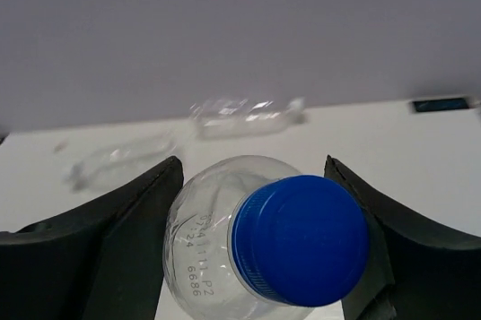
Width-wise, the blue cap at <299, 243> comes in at thirty-four millimetres.
